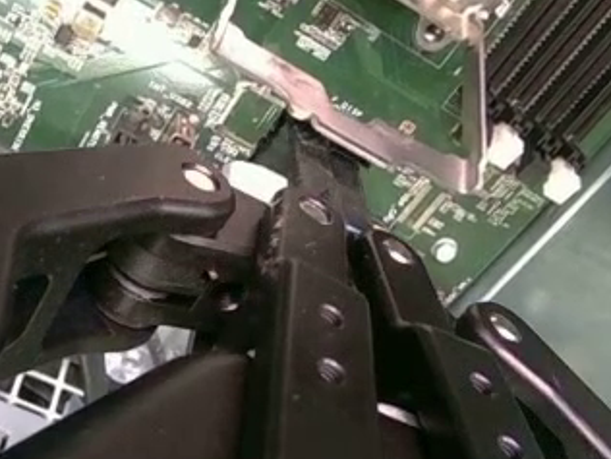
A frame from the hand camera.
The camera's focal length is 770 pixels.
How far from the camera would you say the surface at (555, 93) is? It's 8.2 inches away.
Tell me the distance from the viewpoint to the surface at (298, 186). It's roughly 5.3 inches from the lens.
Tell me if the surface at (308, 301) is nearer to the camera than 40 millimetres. No
